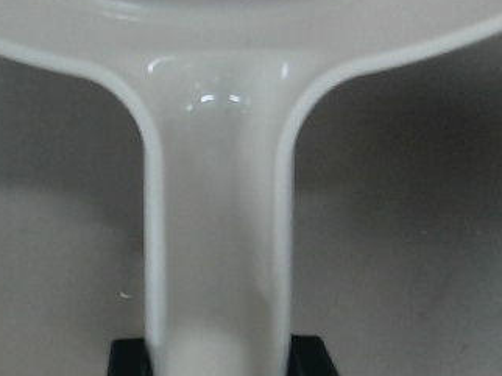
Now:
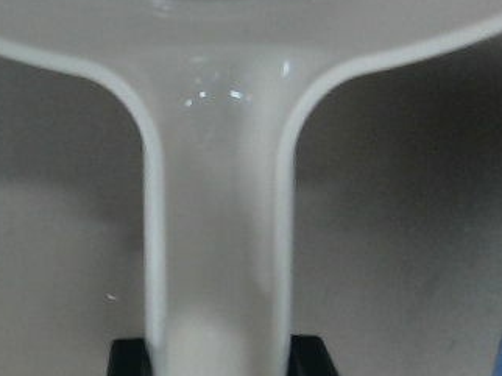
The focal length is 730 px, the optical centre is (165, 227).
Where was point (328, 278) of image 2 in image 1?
[339, 280]
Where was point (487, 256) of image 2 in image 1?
[498, 260]
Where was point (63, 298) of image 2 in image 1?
[75, 297]
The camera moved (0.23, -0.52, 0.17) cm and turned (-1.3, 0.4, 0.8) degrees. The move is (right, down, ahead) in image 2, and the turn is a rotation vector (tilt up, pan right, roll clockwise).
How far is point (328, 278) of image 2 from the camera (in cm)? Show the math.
Match in image 1: (339, 280)
Lens distortion: small
With the camera's turn undone = (339, 280) rotated by (1.3, -0.4, -0.8) degrees = (334, 261)
Parallax in y = 261 - 278 = -17 px
Pixels from centre = 261 - 227 = 34 px
Depth = (focal length · move down - pixels from centre · move ahead) / parallax = (730 · (-0.52) - 34 · 0.17) / (-17) = (-379.6 - 5.78) / (-17) = -385.38 / (-17) = 22.7 cm
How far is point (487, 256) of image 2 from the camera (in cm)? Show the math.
Match in image 1: (498, 260)
Lens distortion: small
With the camera's turn undone = (498, 260) rotated by (1.3, -0.4, -0.8) degrees = (492, 239)
Parallax in y = 239 - 256 = -17 px
Pixels from centre = 239 - 227 = 12 px
Depth = (focal length · move down - pixels from centre · move ahead) / parallax = (730 · (-0.52) - 12 · 0.17) / (-17) = (-379.6 - 2.04) / (-17) = -381.64 / (-17) = 22.4 cm
